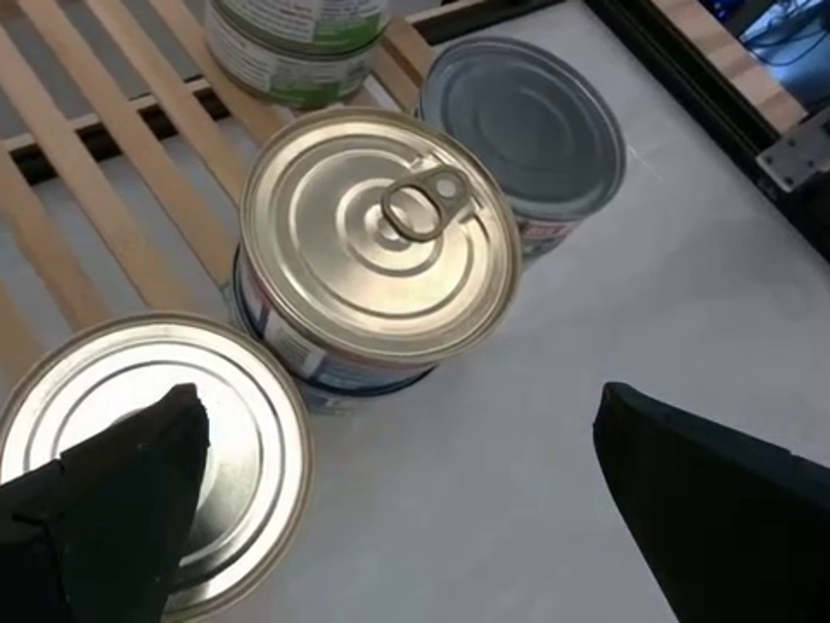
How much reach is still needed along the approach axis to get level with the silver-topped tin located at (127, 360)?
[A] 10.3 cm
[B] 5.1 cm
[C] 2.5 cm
B
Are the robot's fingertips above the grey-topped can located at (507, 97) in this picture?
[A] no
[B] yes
A
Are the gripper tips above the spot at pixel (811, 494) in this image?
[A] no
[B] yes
B
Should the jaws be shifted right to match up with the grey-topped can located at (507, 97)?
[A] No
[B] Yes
B
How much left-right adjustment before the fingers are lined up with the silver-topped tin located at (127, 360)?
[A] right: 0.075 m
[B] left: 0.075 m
B
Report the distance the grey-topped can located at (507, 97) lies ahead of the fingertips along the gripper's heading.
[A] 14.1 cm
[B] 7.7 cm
A
